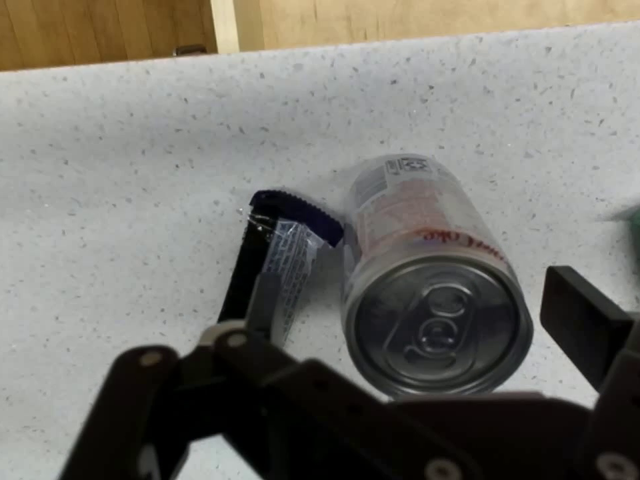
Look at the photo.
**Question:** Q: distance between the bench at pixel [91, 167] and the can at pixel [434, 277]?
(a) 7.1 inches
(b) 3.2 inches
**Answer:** (a) 7.1 inches

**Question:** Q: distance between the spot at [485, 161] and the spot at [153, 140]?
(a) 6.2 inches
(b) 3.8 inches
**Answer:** (a) 6.2 inches

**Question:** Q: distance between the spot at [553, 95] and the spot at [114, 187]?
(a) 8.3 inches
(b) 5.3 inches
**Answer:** (a) 8.3 inches

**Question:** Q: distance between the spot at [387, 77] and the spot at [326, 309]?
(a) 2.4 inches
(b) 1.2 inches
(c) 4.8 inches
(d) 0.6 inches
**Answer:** (c) 4.8 inches

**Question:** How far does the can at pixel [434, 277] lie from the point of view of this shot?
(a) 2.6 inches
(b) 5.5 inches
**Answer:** (b) 5.5 inches

